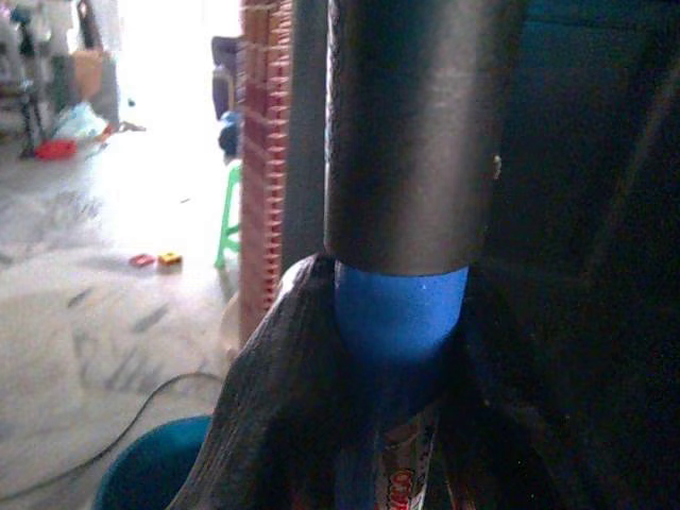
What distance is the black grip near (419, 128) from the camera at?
2.2 in
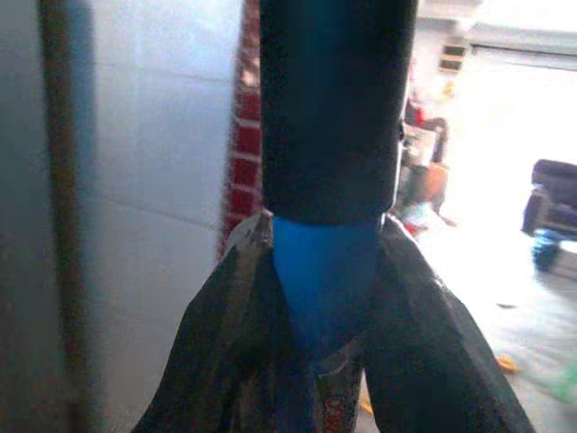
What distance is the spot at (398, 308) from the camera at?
2.6 in
